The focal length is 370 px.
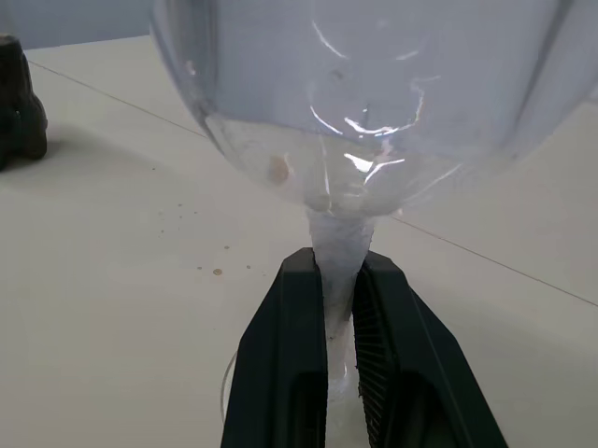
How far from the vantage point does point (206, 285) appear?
0.575 feet

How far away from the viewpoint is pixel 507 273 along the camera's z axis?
195 mm

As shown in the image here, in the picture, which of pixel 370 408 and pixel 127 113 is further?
pixel 127 113

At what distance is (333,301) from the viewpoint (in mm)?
85

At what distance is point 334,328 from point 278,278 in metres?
0.024

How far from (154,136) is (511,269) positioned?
0.267 m

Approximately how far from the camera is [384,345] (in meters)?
0.064

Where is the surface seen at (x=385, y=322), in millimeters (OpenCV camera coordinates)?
(16, 18, 67)

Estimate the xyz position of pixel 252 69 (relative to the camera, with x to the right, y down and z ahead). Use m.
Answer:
(-0.015, -0.054, 0.128)

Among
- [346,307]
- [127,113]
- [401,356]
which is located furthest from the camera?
[127,113]

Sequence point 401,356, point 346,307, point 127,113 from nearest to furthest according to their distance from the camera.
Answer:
point 401,356, point 346,307, point 127,113

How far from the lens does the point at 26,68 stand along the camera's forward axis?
23.2cm

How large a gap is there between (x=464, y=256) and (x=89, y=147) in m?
0.270

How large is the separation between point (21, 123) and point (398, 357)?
27.6 cm

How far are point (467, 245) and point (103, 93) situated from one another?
1.188ft

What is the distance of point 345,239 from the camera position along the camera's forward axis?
7.9 cm

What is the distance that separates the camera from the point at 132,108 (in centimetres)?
34.2

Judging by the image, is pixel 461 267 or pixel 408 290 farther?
pixel 461 267

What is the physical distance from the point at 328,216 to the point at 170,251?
0.453ft

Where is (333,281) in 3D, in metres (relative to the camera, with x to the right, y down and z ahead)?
(0.009, 0.013, 0.082)

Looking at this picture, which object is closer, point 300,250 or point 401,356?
point 401,356

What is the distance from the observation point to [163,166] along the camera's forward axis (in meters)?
0.260

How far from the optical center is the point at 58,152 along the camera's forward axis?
269 mm
